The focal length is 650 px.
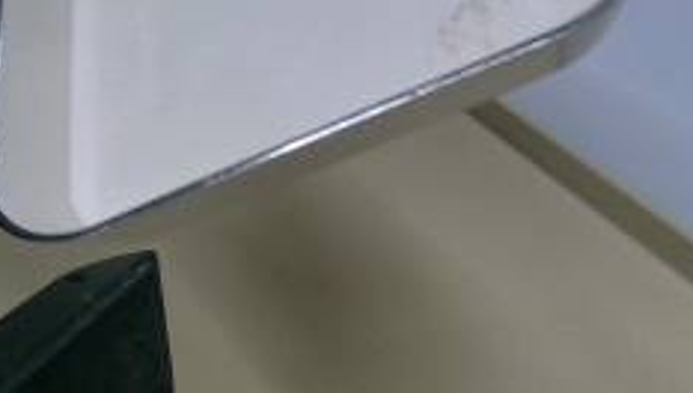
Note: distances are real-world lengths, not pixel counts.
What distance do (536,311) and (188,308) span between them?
0.394 ft

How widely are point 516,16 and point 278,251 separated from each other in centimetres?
12.2

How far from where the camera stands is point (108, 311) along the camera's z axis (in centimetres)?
7.8

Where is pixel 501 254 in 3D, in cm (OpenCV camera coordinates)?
(5.6, 2.1, 22.9)

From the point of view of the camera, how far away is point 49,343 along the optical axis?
0.225 feet

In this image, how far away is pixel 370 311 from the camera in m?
0.220

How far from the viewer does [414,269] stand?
22.9 cm

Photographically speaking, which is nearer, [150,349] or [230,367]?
[150,349]

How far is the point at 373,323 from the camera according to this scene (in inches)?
8.54

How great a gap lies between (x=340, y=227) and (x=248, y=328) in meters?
0.052

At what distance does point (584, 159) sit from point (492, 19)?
95 mm

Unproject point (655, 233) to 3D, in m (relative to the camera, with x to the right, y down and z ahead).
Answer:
(0.111, 0.013, 0.219)

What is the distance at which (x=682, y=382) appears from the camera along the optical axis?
7.39 inches

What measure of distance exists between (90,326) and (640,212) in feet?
0.659

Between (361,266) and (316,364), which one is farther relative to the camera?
(361,266)

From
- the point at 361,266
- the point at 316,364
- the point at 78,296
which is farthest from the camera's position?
the point at 361,266

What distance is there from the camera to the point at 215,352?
217mm

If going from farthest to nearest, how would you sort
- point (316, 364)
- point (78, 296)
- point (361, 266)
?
point (361, 266) → point (316, 364) → point (78, 296)

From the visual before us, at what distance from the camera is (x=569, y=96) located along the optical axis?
285 mm

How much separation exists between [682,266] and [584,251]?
0.111 ft

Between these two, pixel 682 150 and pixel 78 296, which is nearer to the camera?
pixel 78 296

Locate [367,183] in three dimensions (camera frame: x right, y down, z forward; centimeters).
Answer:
(0.9, -0.5, 26.0)

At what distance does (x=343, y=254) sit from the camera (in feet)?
0.780
